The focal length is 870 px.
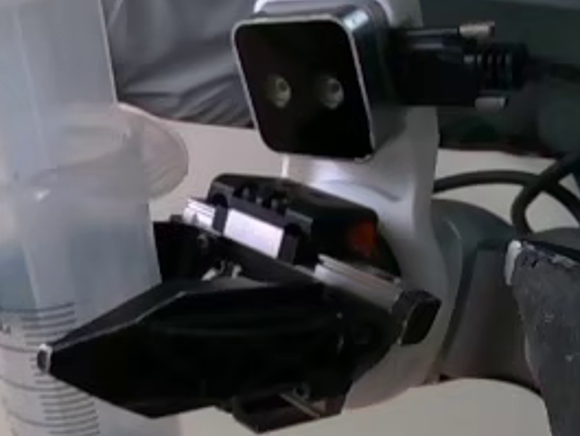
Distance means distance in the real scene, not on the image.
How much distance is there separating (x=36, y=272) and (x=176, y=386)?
38mm

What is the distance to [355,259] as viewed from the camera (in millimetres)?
229

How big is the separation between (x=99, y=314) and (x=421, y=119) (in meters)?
0.110

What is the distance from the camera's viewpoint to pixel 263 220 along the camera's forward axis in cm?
22.5

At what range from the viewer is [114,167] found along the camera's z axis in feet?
0.546

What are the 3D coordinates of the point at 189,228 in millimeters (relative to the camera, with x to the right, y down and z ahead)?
(-28, 3, 236)

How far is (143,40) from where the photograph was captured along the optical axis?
1.050 metres

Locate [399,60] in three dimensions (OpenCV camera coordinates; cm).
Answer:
(2.7, -4.0, 22.7)

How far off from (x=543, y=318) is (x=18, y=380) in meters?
0.117

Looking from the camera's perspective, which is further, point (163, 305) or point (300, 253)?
point (300, 253)

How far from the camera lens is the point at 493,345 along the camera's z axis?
0.292 meters

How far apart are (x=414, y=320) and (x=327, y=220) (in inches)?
1.28

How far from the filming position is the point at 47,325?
0.170m

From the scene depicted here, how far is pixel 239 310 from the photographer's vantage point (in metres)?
0.184

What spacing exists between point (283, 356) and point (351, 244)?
0.046 metres

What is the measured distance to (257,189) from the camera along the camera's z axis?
0.236 m

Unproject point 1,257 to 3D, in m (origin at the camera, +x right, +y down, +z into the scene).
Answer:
(-0.056, 0.008, 0.162)

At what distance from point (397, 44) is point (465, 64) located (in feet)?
0.060

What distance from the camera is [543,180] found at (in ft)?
1.043
